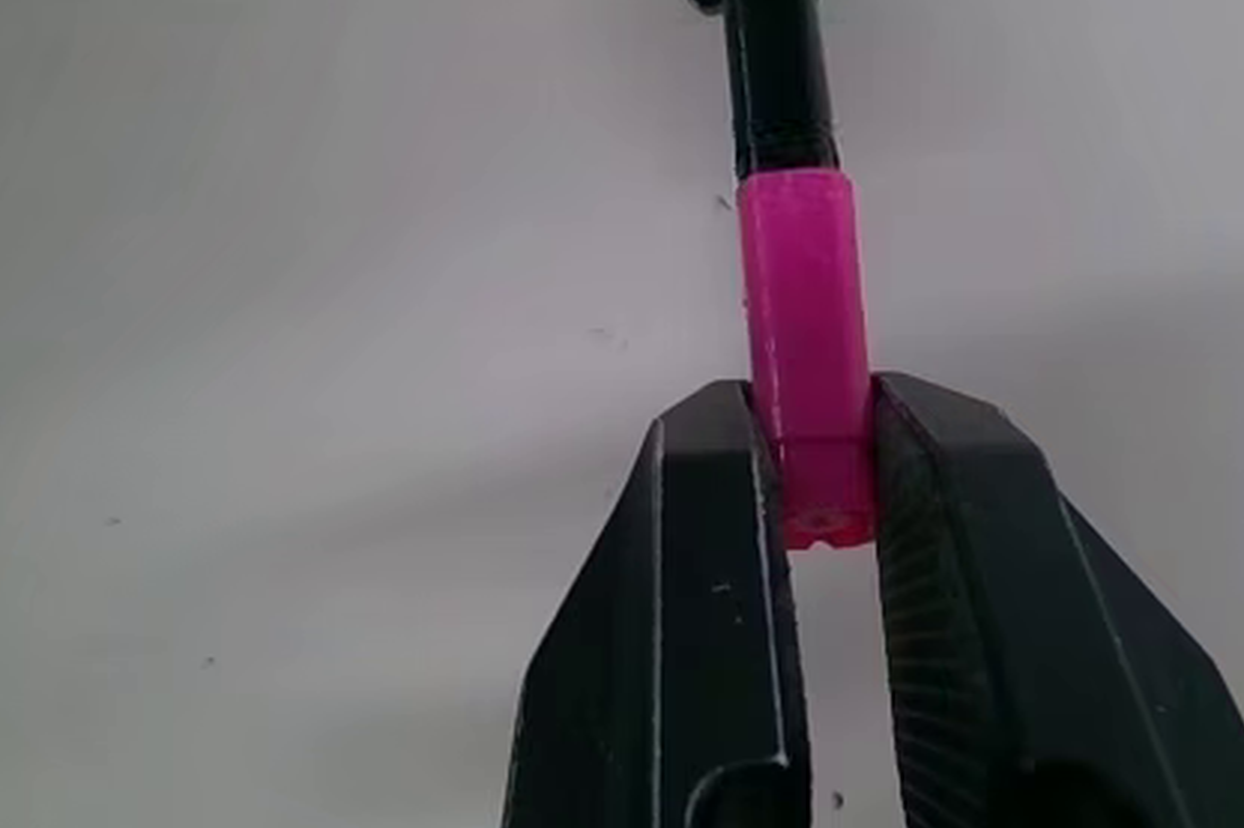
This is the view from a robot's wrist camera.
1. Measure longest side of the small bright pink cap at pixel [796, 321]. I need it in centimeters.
Around 3.2 cm long.
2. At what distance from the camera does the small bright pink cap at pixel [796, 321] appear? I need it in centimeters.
It's roughly 9.9 cm from the lens.
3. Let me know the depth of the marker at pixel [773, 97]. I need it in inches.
4.2 in from the camera.
